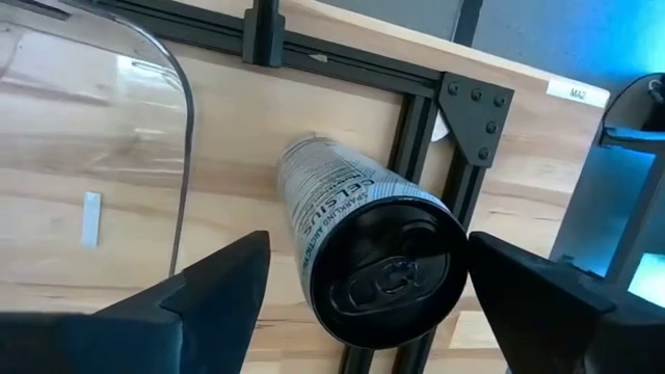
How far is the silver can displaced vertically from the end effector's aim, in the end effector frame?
up 0.4cm
